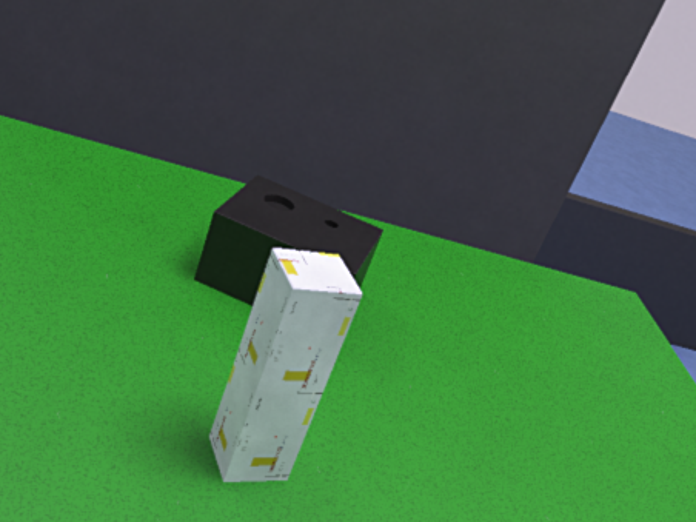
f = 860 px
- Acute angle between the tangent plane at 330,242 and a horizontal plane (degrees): 0
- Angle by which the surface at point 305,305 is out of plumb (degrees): 0
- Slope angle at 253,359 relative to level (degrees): 90
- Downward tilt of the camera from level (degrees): 27
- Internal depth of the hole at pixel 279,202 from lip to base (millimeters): 8
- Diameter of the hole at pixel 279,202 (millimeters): 29
